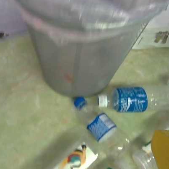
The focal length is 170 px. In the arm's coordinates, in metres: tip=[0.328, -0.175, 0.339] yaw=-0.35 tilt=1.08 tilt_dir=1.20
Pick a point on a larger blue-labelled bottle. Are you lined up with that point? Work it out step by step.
Larger blue-labelled bottle: pixel (130, 99)
Spot straight below the gripper: (65, 164)
Offset right in the image ~ 0.149 m
Offset up in the image ~ 0.137 m
Image right, in the arm's axes = (cos(yaw), sin(yaw)) = (cos(-0.35), sin(-0.35)) = (0.939, -0.343)
Image up, in the arm's axes = (-sin(yaw), cos(yaw)) = (0.343, 0.939)
Move = offset right * image right + offset up * image up = 0.149 * (0.939, -0.343) + 0.137 * (0.343, 0.939) = (0.187, 0.078) m
Goal = tip + move = (0.328, -0.175) + (0.187, 0.078) = (0.515, -0.097) m
Distance to move = sqrt(0.187**2 + 0.078**2) = 0.203 m
Lined up (within 0.02 m)? 0.203 >= 0.02, so no
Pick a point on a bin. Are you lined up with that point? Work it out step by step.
Bin: pixel (76, 68)
Spot straight below the gripper: (65, 164)
Offset right in the image ~ 0.015 m
Offset up in the image ~ 0.147 m
Image right, in the arm's axes = (cos(yaw), sin(yaw)) = (cos(-0.35), sin(-0.35)) = (0.939, -0.343)
Image up, in the arm's axes = (-sin(yaw), cos(yaw)) = (0.343, 0.939)
Move = offset right * image right + offset up * image up = 0.015 * (0.939, -0.343) + 0.147 * (0.343, 0.939) = (0.065, 0.133) m
Goal = tip + move = (0.328, -0.175) + (0.065, 0.133) = (0.393, -0.042) m
Distance to move = sqrt(0.065**2 + 0.133**2) = 0.148 m
Lined up (within 0.02 m)? 0.148 >= 0.02, so no
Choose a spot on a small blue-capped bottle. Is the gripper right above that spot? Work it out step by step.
Small blue-capped bottle: pixel (101, 126)
Spot straight below the gripper: (65, 164)
Offset right in the image ~ 0.076 m
Offset up in the image ~ 0.075 m
Image right, in the arm's axes = (cos(yaw), sin(yaw)) = (cos(-0.35), sin(-0.35)) = (0.939, -0.343)
Image up, in the arm's axes = (-sin(yaw), cos(yaw)) = (0.343, 0.939)
Move = offset right * image right + offset up * image up = 0.076 * (0.939, -0.343) + 0.075 * (0.343, 0.939) = (0.097, 0.044) m
Goal = tip + move = (0.328, -0.175) + (0.097, 0.044) = (0.425, -0.131) m
Distance to move = sqrt(0.097**2 + 0.044**2) = 0.107 m
Lined up (within 0.02 m)? 0.107 >= 0.02, so no
